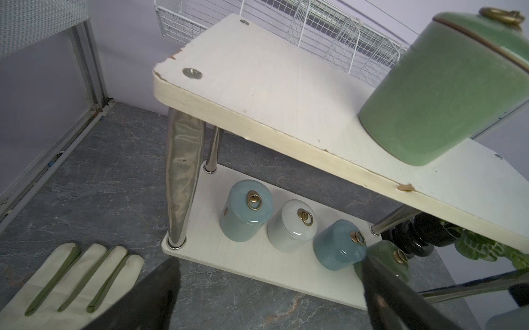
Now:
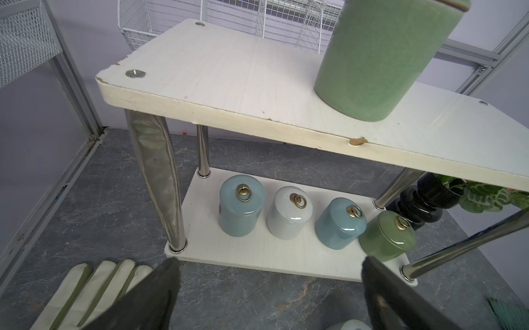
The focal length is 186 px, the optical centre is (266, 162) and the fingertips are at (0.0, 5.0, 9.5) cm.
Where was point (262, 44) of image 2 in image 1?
[307, 58]
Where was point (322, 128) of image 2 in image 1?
[373, 168]
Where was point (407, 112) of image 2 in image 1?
[444, 160]
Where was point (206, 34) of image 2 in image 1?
[252, 36]
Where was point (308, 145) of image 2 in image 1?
[355, 182]
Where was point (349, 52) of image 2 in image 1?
[408, 95]
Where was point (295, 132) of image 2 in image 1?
[347, 168]
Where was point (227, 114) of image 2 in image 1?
[285, 138]
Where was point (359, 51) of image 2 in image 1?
[424, 97]
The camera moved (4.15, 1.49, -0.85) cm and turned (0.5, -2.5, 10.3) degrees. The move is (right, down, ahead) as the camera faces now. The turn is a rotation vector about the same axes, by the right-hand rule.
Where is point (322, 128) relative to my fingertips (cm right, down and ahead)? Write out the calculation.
Same point in image 1: (373, 168)
Lens distortion: small
With the camera's turn undone = (373, 168) rotated by (-0.5, 2.5, -10.3) degrees = (384, 149)
Parallax in x = 384 - 322 = 62 px
Pixels from centre = 384 - 266 = 118 px
Depth = (focal length * move right - pixels from centre * move ahead) / parallax = (186 * 4.15 - 118 * (-0.85)) / 62 = (771.9 - (-100.3)) / 62 = 872.2 / 62 = 14.1 cm
Right of the camera ≈ 4.2 cm
Down from the camera ≈ -2.4 cm
From the fingertips = (right, down, depth) - fingertips = (4.2, -2.4, 14.1) - (0.0, 5.0, 9.5) = (4.2, -7.4, 4.6) cm
Between the fingers? no
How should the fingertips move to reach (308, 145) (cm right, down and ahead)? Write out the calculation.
Same point in image 1: (355, 182)
Lens distortion: small
With the camera's turn undone = (355, 182) rotated by (-0.5, 2.5, -10.3) degrees = (368, 167)
Parallax in x = 368 - 308 = 60 px
Pixels from centre = 368 - 266 = 102 px
Depth = (focal length * move right - pixels from centre * move ahead) / parallax = (186 * 4.15 - 102 * (-0.85)) / 60 = (771.9 - (-86.7)) / 60 = 858.6 / 60 = 14.3 cm
Right of the camera = (x - centre x) * depth / focal length = (308 - 266) * 14.3 / 186 = 3.2 cm
Down from the camera = (y - centre y) * depth / focal length = (145 - 162) * 14.3 / 186 = -1.3 cm
From the fingertips = (right, down, depth) - fingertips = (3.2, -1.3, 14.3) - (0.0, 5.0, 9.5) = (3.2, -6.3, 4.8) cm
Between the fingers? no
